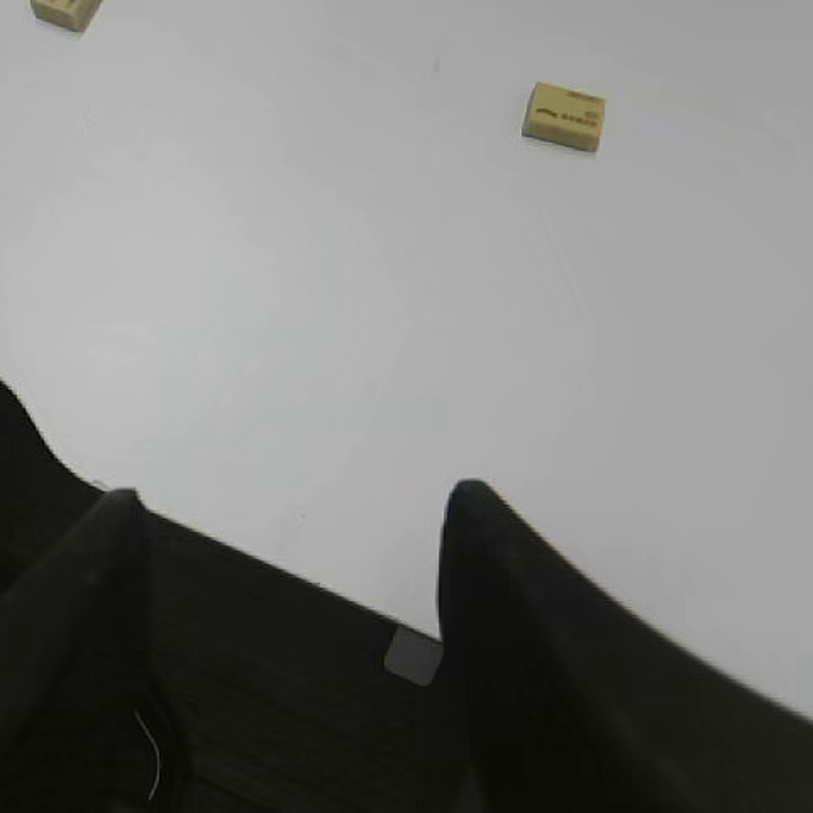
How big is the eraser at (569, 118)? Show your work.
Physical size ≈ 3.2 cm
Opposite edges: (529, 108), (601, 126)
Size in the image = sqrt((601 - 529)^2 + (126 - 108)^2) = 74 px
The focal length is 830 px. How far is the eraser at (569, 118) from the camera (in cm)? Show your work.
Depth = focal length * physical size / size in the image = 830 * 3.2 / 74 = 35.9 cm
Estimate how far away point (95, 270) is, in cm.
33.7
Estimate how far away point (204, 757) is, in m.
0.931
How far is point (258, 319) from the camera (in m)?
0.335
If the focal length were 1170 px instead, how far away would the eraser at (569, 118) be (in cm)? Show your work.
Depth = focal length * physical size / size in the image = 1170 * 3.2 / 74 = 50.6 cm
